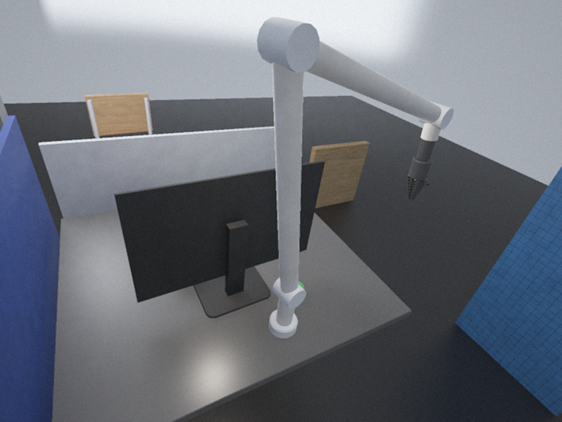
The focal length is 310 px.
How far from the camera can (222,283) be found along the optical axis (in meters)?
1.040

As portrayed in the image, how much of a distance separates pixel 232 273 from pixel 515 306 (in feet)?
5.151

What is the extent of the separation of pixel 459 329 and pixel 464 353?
169 millimetres

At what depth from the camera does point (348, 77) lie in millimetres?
548

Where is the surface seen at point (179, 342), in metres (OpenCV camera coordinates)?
(-0.278, 0.361, 0.861)

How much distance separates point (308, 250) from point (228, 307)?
1.347ft

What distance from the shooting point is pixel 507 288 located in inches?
65.46

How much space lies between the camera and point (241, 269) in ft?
3.142

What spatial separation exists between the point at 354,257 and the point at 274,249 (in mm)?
378

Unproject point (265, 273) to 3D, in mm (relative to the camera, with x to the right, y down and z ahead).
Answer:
(-56, 220, 1113)

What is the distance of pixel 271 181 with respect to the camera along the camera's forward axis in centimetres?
86.5

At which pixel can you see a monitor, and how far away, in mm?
(210, 235), 859 mm

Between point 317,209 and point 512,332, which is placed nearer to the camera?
point 512,332

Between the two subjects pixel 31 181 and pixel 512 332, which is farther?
pixel 512 332

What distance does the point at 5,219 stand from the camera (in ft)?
2.424

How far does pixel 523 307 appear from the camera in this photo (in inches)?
63.36

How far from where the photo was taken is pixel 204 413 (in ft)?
4.598
